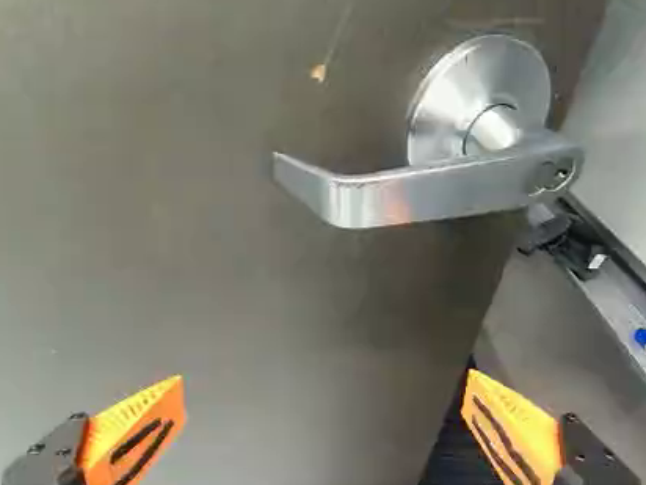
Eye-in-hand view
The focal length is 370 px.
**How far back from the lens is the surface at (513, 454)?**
0.13 meters.

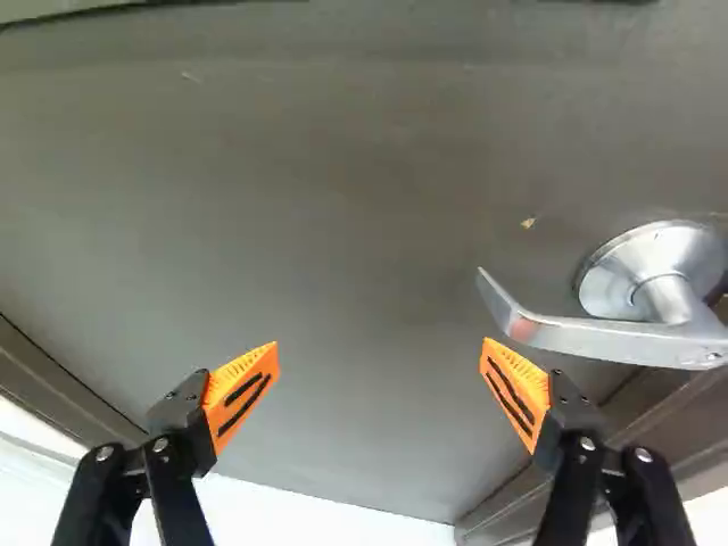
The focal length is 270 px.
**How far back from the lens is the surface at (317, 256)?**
0.23 meters.

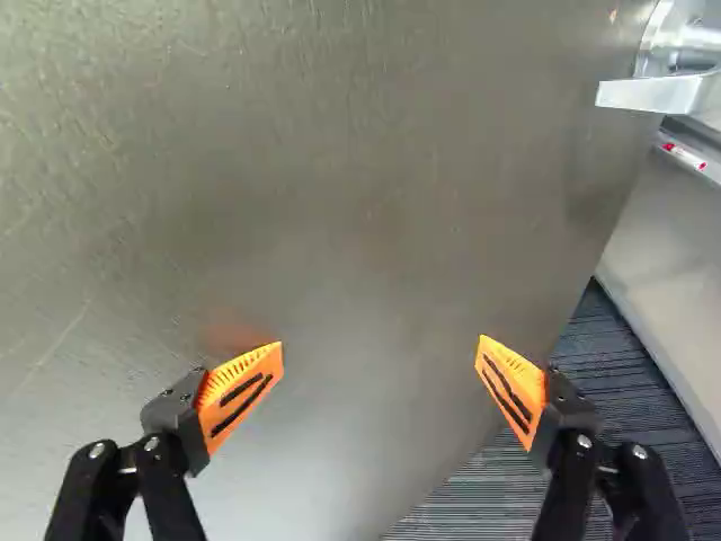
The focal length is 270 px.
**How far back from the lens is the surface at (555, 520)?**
0.08 meters.

